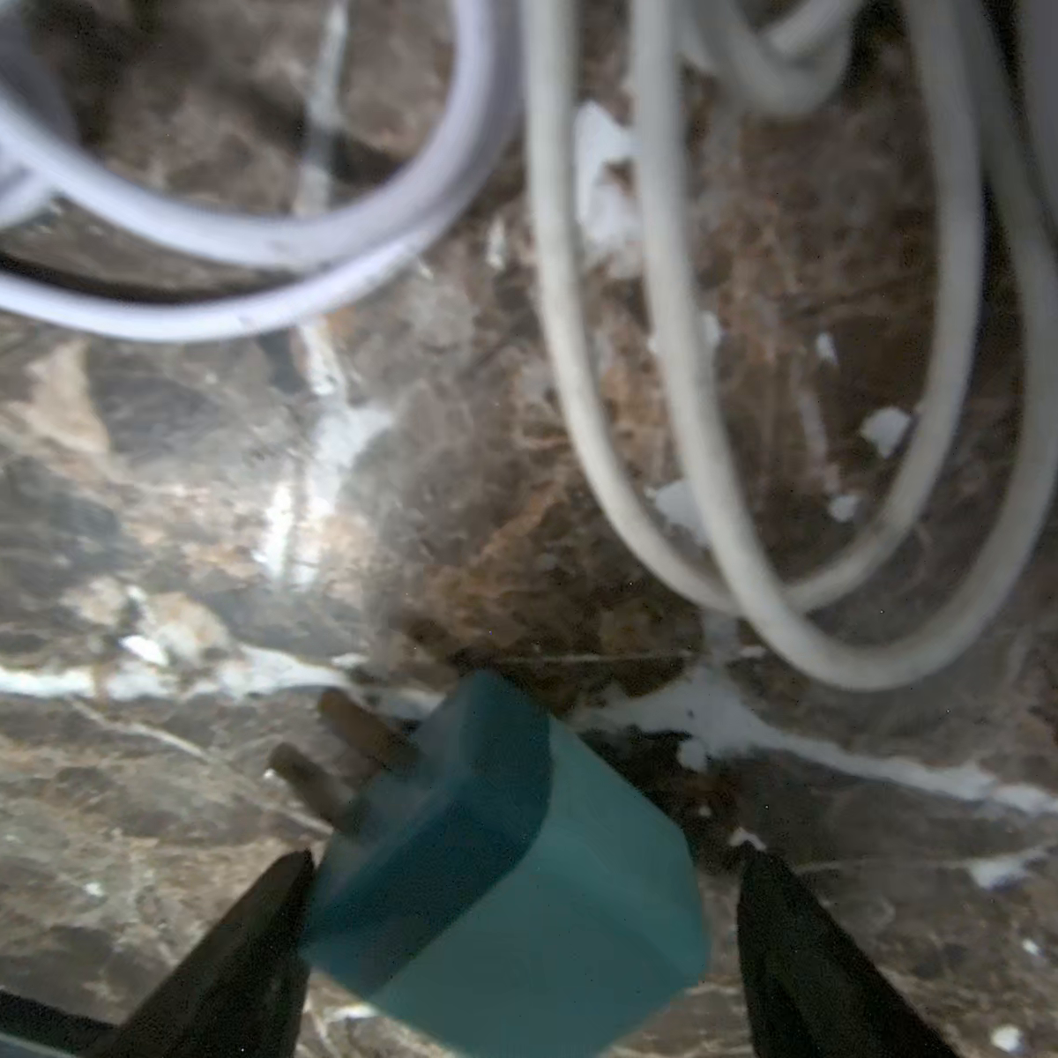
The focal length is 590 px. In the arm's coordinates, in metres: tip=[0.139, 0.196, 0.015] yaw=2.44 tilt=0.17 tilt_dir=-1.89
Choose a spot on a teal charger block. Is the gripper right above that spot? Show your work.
Teal charger block: pixel (508, 920)
Going straight down, the gripper lands at: (524, 882)
Offset right in the image ≈ -0.001 m
Offset up in the image ≈ 0.012 m (as if seen from straight overhead; perspective puts the point's pixel below the landing spot)
Image right, in the arm's axes = (cos(yaw), sin(yaw)) = (cos(2.44), sin(2.44)) = (-0.764, 0.645)
Image up, in the arm's axes = (-sin(yaw), cos(yaw)) = (-0.645, -0.764)
Move = offset right × image right + offset up × image up = -0.001 × (-0.764, 0.645) + 0.012 × (-0.645, -0.764) = (-0.007, -0.010) m
Goal = tip + move = (0.139, 0.196) + (-0.007, -0.010) = (0.132, 0.186) m
Length of the move = √((-0.007)² + (-0.010)²) = 0.012 m
Lined up (within 0.02 m)? 0.012 < 0.02, so yes
